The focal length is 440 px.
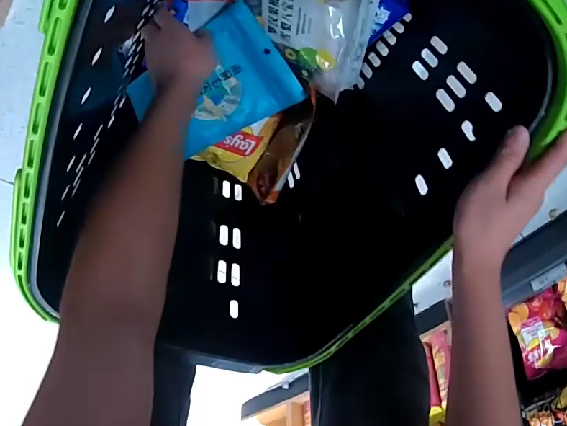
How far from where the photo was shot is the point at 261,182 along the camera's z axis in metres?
0.63

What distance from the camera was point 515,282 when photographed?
986 millimetres

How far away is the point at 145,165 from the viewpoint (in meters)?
0.34

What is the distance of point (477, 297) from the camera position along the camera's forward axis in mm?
329

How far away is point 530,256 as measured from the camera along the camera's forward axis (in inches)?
39.66

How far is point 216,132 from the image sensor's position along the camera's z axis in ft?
1.97

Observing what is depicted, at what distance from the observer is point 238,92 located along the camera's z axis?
56.3 centimetres

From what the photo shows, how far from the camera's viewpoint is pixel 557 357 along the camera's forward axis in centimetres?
87.4

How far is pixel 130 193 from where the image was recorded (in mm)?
315
